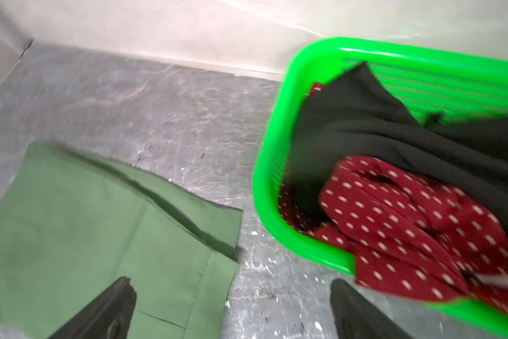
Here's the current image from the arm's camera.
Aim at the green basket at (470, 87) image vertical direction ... Up
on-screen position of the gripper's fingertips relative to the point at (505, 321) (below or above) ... Above
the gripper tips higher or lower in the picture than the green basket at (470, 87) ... Lower
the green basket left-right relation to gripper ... Right
